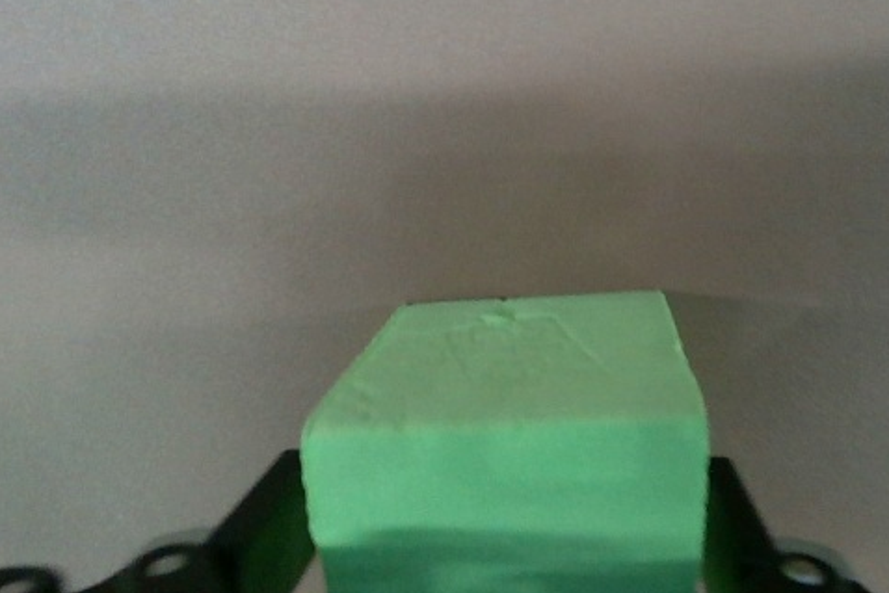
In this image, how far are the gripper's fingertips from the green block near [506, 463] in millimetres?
Around 68mm.

